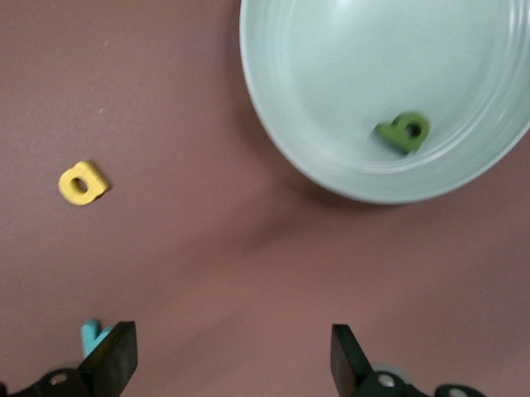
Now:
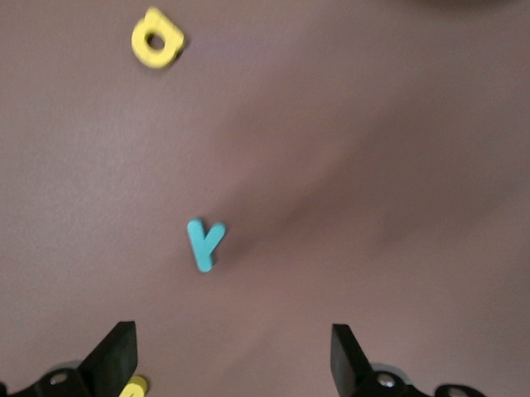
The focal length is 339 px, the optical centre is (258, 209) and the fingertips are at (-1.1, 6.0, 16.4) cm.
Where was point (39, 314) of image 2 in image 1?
out of view
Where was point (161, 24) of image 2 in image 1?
[88, 174]
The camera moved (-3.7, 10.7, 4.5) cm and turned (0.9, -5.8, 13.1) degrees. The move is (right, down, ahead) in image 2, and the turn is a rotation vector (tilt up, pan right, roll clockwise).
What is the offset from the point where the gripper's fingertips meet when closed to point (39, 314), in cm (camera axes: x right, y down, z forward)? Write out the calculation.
Match in image 1: out of view, so can't triangulate
Depth by eye ≈ 23.3 cm
Right of the camera ≈ -15.3 cm
Down from the camera ≈ 7.4 cm
From the fingertips = (right, down, depth) − fingertips = (-15.3, 7.4, 23.3) − (-1.1, 6.0, 16.4) = (-14.2, 1.4, 6.9) cm
Between the fingers? no
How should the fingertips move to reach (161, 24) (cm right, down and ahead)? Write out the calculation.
Match in image 1: (88, 174)
Lens distortion: small
Without the rotation = (88, 174) rotated by (-0.9, 5.8, -13.1) degrees = (126, 215)
Disparity in y = 215 − 24 = 191 px
Pixels from centre = 215 − 209 = 6 px
Depth = (focal length × move down − pixels from centre × move ahead) / disparity = (339 × 10.7 − 6 × 4.5) / 191 = (3627.3 − 27) / 191 = 3600.3 / 191 = 18.8 cm
Right of the camera = (x − centre x) × depth / focal length = (161 − 258) × 18.8 / 339 = -5.4 cm
Down from the camera = (y − centre y) × depth / focal length = (24 − 209) × 18.8 / 339 = -10.3 cm
From the fingertips = (right, down, depth) − fingertips = (-5.4, -10.3, 18.8) − (-1.1, 6.0, 16.4) = (-4.3, -16.3, 2.4) cm
Between the fingers? no
